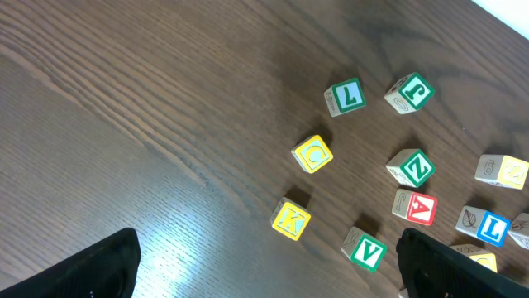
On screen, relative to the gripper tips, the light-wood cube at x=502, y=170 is higher.
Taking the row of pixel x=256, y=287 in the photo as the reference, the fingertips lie above it.
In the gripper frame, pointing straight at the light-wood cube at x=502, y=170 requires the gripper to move down.
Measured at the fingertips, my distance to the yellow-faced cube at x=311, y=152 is 0.183 m.
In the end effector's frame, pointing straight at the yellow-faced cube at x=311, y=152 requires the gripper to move down.
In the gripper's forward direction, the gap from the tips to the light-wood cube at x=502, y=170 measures 0.172 m.
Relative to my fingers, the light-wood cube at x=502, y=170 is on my right.
